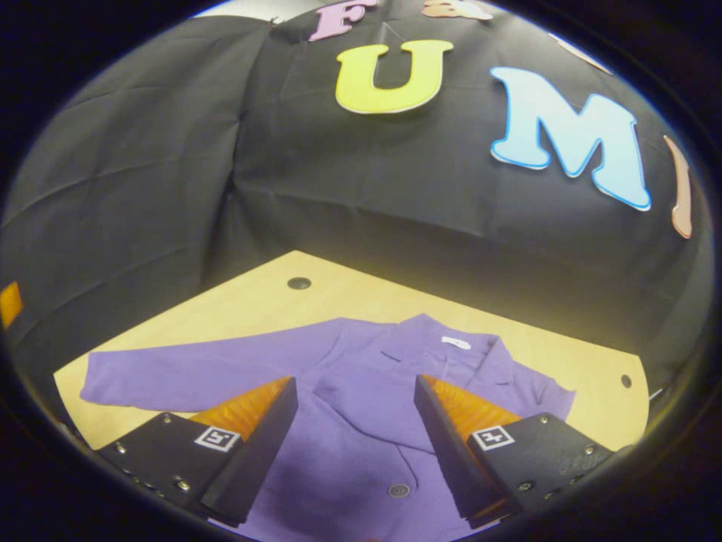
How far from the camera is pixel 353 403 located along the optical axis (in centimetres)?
24.0

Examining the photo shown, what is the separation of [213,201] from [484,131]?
871mm

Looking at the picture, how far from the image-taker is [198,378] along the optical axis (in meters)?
0.239

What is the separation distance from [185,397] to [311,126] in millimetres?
709

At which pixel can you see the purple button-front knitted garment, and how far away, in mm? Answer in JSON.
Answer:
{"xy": [356, 421], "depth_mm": 217}

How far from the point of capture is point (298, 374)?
284mm

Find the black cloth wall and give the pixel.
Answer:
(122, 188)

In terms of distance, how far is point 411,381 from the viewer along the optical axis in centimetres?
29.4

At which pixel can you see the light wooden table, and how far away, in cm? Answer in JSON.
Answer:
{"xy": [235, 309], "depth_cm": 40.7}

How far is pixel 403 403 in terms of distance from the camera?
9.95 inches

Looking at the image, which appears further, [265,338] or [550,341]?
[550,341]

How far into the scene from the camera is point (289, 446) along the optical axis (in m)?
0.184

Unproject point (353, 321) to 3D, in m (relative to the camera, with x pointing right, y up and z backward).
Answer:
(-0.012, -0.098, -0.402)

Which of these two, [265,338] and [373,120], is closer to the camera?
[265,338]

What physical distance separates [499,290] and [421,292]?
181mm

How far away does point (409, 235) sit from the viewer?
52.1 centimetres

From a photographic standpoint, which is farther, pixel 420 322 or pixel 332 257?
pixel 332 257

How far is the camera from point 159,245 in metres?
0.708

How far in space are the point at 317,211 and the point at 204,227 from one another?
471 mm

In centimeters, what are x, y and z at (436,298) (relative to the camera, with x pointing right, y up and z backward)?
(17.1, -7.0, -52.5)
